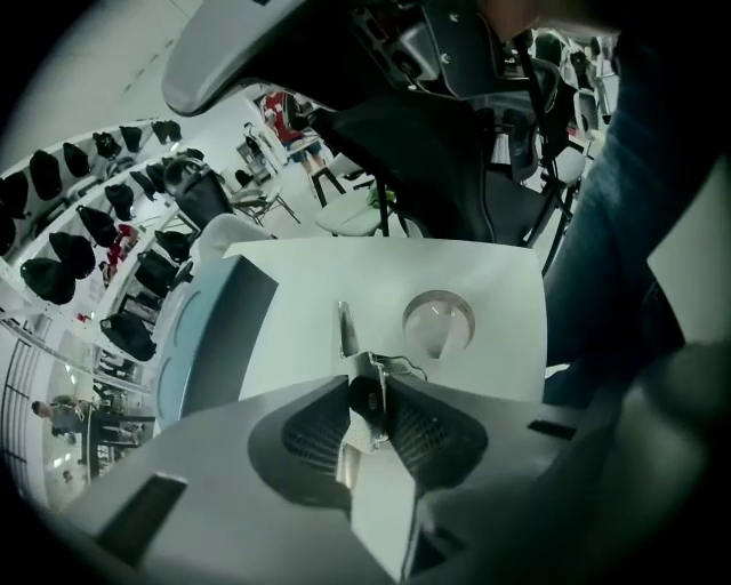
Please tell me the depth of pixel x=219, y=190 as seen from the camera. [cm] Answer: 79.1 centimetres
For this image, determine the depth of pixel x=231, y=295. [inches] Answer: 6.8 inches
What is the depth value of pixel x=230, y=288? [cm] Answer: 17.1 centimetres
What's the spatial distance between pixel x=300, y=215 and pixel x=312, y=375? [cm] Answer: 243.9 centimetres
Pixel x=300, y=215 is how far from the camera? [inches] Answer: 85.1 inches
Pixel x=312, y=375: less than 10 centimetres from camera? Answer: Nope
